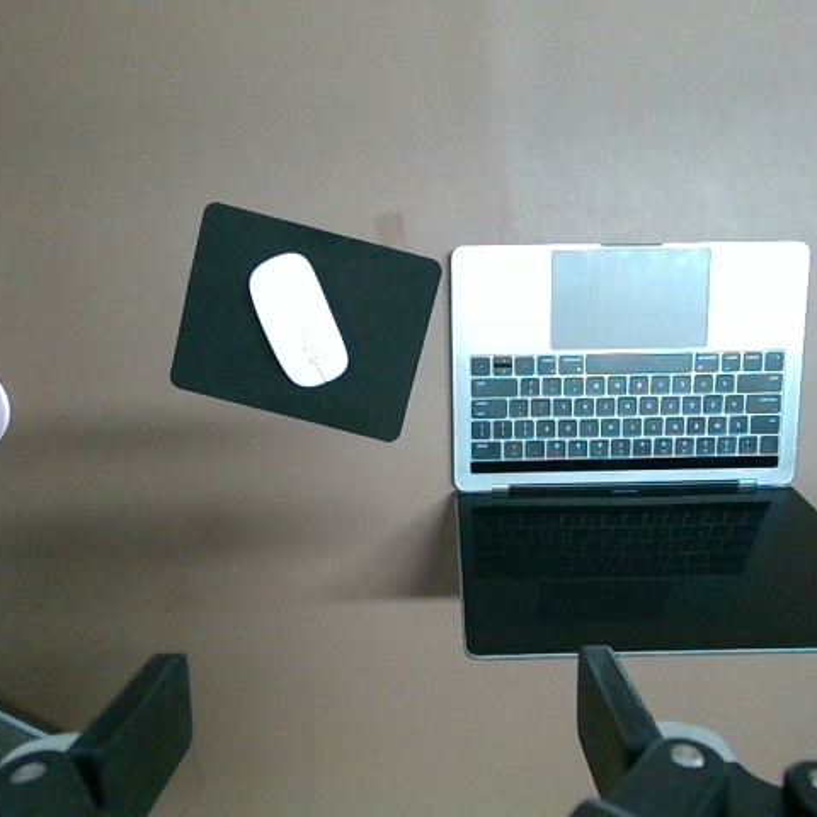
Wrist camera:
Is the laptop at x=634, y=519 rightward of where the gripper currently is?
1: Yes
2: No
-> 1
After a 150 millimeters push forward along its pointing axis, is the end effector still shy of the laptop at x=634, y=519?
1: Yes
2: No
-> 1
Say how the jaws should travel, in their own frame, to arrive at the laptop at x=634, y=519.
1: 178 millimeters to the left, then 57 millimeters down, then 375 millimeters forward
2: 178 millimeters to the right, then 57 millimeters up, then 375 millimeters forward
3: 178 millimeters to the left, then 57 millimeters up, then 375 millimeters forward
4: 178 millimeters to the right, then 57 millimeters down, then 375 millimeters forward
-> 4
